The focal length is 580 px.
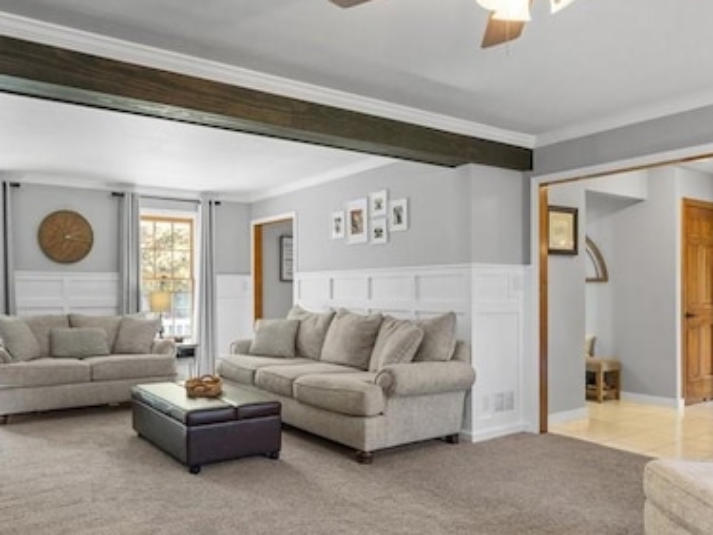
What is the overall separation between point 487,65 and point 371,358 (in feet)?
8.07

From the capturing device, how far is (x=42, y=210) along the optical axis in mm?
6273

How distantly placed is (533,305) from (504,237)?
0.67 meters

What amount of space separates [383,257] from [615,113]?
2266 mm

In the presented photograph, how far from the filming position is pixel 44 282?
6251 mm

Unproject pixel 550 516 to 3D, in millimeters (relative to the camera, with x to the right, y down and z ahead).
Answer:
(1007, 1330, 3190)

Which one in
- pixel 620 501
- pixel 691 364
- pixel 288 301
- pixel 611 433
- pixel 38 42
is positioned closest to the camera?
pixel 38 42

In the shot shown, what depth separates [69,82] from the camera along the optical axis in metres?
2.79

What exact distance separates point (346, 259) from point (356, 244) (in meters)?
0.23

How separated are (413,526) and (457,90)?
274 cm

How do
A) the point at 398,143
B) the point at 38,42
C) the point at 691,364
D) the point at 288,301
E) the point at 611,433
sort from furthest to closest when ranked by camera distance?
the point at 288,301 → the point at 691,364 → the point at 611,433 → the point at 398,143 → the point at 38,42

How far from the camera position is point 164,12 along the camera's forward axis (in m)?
2.66

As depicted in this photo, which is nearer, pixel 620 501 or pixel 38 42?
pixel 38 42

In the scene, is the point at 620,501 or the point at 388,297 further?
the point at 388,297

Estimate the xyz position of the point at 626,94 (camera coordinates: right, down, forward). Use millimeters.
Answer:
(1761, -1145, 4225)

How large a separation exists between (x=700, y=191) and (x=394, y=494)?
5514 millimetres

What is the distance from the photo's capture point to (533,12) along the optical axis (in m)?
2.95

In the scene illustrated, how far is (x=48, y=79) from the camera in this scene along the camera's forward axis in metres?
2.72

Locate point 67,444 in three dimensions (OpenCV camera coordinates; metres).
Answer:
(-2.27, 1.39, 4.19)

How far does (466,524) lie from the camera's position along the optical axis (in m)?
3.03

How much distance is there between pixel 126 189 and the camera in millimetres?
6813

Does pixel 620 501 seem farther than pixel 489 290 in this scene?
No

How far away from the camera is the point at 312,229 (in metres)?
6.78
